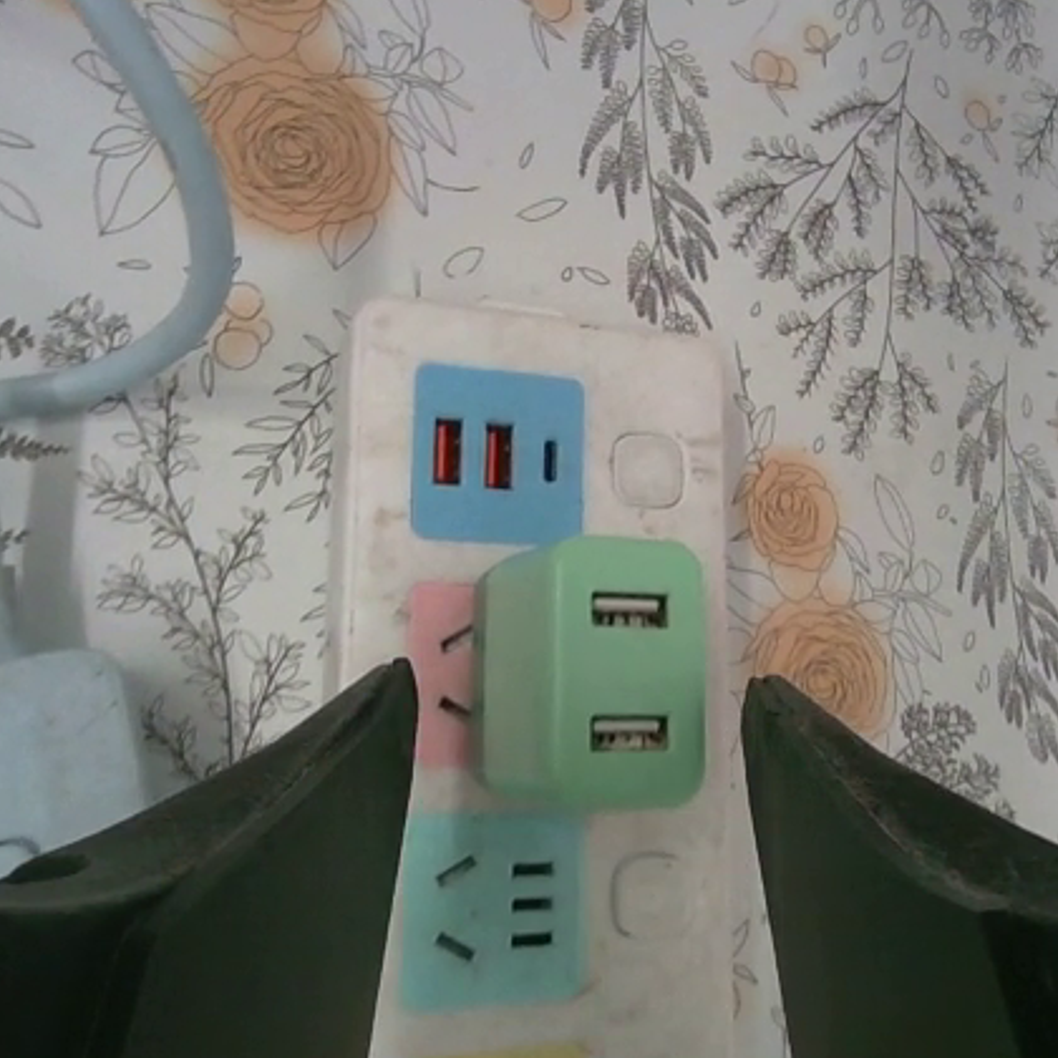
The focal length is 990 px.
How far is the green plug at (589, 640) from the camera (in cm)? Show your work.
Real size ≈ 4.0 cm
Edges: (589, 537), (589, 812)
Size in the image = 812 - 537 = 275 px
Distance from the camera = focal length · real size / size in the image = 990 · 4.0 / 275 = 14.4 cm
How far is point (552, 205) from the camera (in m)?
0.24
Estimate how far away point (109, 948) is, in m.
0.06
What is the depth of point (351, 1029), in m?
0.11
